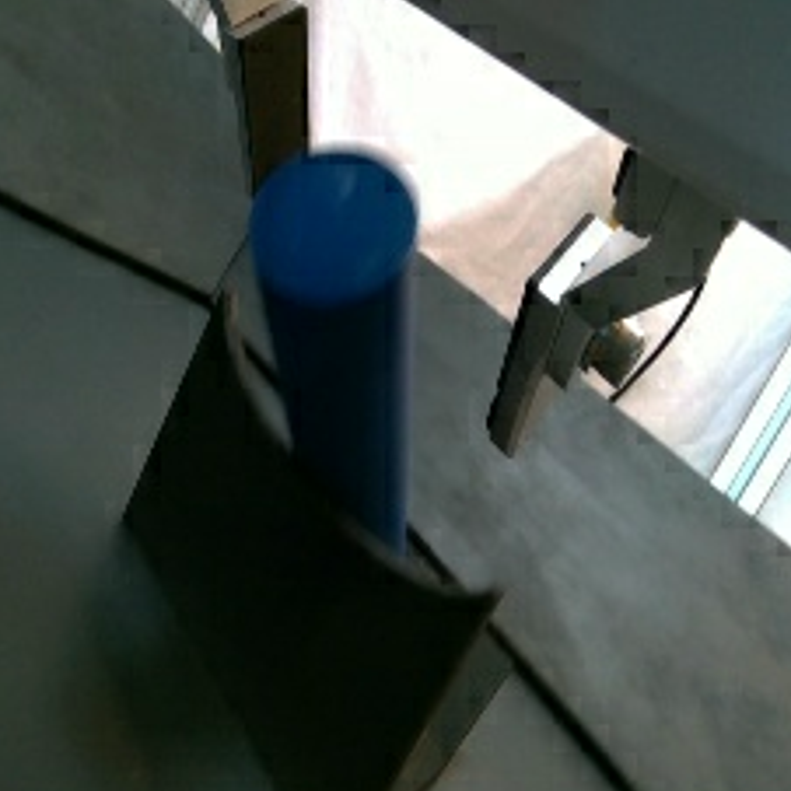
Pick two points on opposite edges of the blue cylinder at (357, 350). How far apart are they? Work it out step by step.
Actual span ≈ 3.3 cm
Edges: (274, 348), (407, 352)
Span in pixels = sqrt((407 - 274)^2 + (352 - 348)^2) = 133 px
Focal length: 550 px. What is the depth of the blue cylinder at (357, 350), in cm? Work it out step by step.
Distance from the camera = focal length * actual span / span in pixels = 550 * 3.3 / 133 = 13.6 cm
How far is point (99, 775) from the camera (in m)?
0.13
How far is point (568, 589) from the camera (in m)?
0.36
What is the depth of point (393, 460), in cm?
16.5
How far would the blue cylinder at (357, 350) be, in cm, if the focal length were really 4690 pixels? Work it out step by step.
Distance from the camera = focal length * actual span / span in pixels = 4690 * 3.3 / 133 = 116.4 cm
